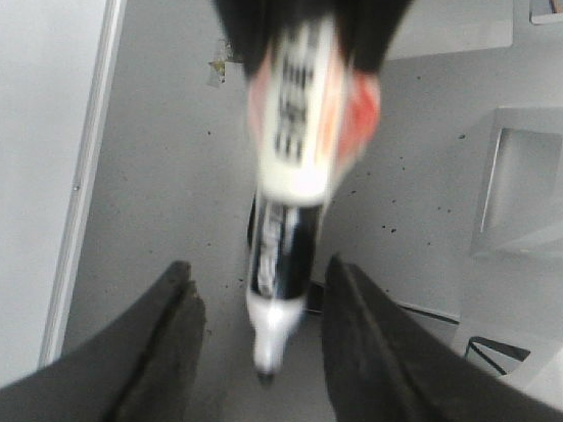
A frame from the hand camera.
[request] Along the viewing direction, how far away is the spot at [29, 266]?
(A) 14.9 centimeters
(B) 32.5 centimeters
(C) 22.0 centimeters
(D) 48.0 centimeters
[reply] (B) 32.5 centimeters
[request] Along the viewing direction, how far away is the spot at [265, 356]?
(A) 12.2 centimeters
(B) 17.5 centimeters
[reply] (A) 12.2 centimeters
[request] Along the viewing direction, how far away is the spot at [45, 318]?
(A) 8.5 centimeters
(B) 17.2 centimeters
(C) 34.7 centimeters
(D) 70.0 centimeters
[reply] (C) 34.7 centimeters
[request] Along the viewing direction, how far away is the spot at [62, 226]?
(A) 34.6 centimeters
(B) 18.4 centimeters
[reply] (A) 34.6 centimeters
